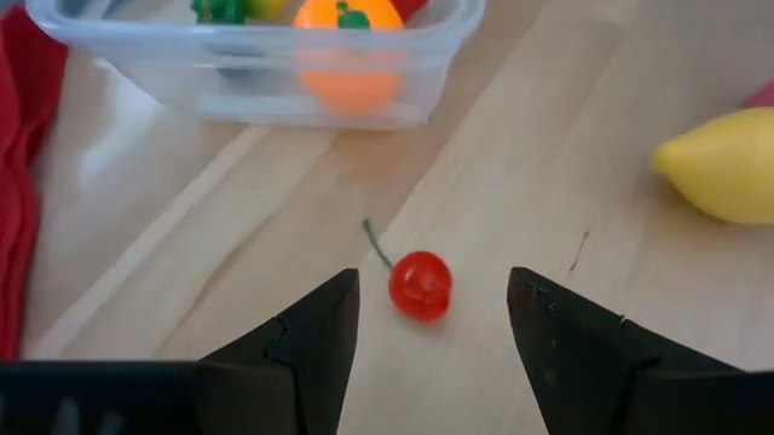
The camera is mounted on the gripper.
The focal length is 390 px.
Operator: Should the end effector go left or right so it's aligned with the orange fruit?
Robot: left
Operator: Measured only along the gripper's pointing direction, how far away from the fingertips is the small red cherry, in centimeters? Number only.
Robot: 2.4
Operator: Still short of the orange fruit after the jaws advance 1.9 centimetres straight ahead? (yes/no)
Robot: yes
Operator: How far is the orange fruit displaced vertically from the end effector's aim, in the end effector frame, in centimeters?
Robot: 6.3 up
